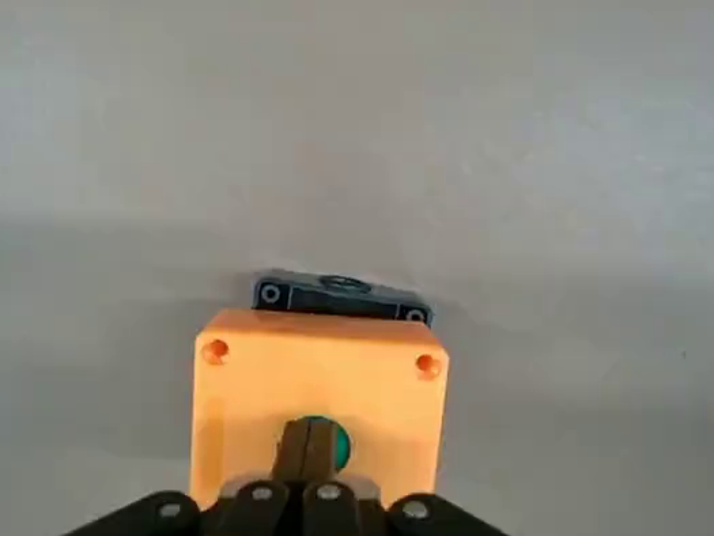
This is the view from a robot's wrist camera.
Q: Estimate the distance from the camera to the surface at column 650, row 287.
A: 24.5 centimetres
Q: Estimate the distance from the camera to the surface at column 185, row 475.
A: 24.3 centimetres
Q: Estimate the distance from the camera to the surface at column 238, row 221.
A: 23.1 centimetres
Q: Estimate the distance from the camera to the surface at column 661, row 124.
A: 23.7 centimetres
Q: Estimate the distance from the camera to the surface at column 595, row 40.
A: 23.1 centimetres
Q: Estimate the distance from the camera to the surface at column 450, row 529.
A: 9.6 centimetres
